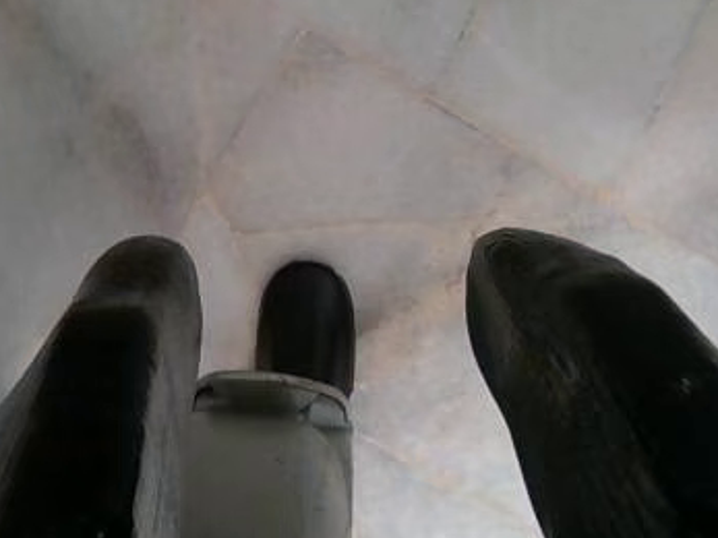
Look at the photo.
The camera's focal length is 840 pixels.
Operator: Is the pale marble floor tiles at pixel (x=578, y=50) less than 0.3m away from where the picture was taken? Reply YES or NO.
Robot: NO
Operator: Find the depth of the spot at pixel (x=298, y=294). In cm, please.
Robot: 61.8
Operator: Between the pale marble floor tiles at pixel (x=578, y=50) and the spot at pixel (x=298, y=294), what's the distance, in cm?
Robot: 27.4
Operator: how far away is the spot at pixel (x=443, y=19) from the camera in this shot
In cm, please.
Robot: 62.9
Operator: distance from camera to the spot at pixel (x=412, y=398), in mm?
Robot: 645
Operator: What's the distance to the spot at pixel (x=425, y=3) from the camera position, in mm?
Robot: 627
